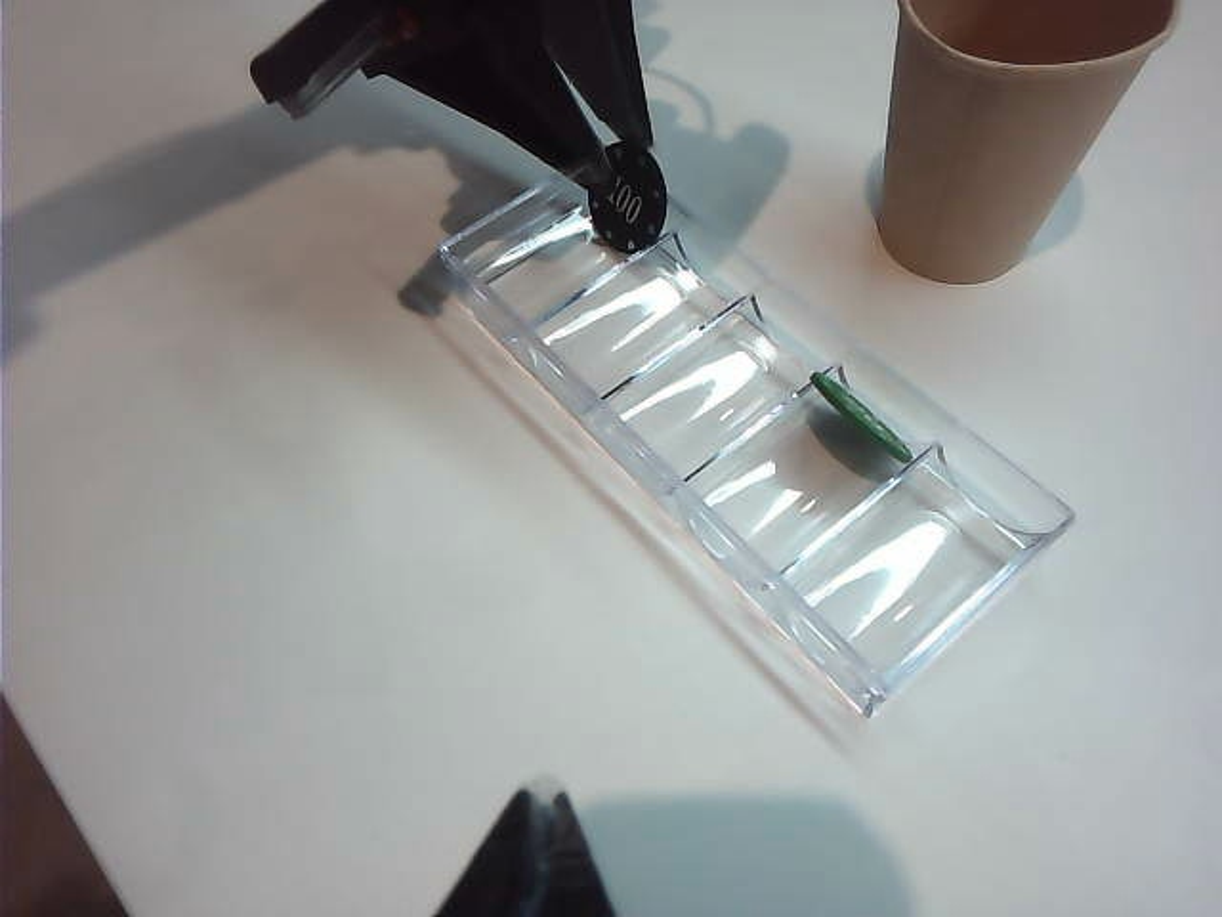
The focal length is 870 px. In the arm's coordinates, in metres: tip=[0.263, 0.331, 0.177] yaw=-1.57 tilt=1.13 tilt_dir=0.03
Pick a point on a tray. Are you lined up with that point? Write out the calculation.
Tray: pixel (867, 554)
Going straight down, the gripper lands: below the picture
Gap right in the picture ≈ 0.072 m
Gap up in the picture ≈ 0.099 m
Picture right, in the arm's axes = (cos(yaw), sin(yaw)) = (cos(-1.57), sin(-1.57)) = (0.001, -1.000)
Picture up, in the arm's axes = (-sin(yaw), cos(yaw)) = (1.000, 0.001)
Move = gap right × picture right + gap up × picture up = 0.072 × (0.001, -1.000) + 0.099 × (1.000, 0.001) = (0.099, -0.072) m
Target = tip + move = (0.263, 0.331) + (0.099, -0.072) = (0.362, 0.259) m
Length of the move = √(0.099² + (-0.072)²) = 0.122 m
Lined up (within 0.02 m)? 0.122 ≥ 0.02, so no
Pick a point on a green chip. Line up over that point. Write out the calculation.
Green chip: pixel (842, 400)
Going straight down, the gripper lands: below the picture
Gap right in the picture ≈ 0.066 m
Gap up in the picture ≈ 0.139 m
Picture right, in the arm's axes = (cos(yaw), sin(yaw)) = (cos(-1.57), sin(-1.57)) = (0.001, -1.000)
Picture up, in the arm's axes = (-sin(yaw), cos(yaw)) = (1.000, 0.001)
Move = gap right × picture right + gap up × picture up = 0.066 × (0.001, -1.000) + 0.139 × (1.000, 0.001) = (0.139, -0.066) m
Target = tip + move = (0.263, 0.331) + (0.139, -0.066) = (0.402, 0.265) m
Length of the move = √(0.139² + (-0.066)²) = 0.154 m
Lined up to begin with (within 0.02 m)? 0.154 ≥ 0.02, so no
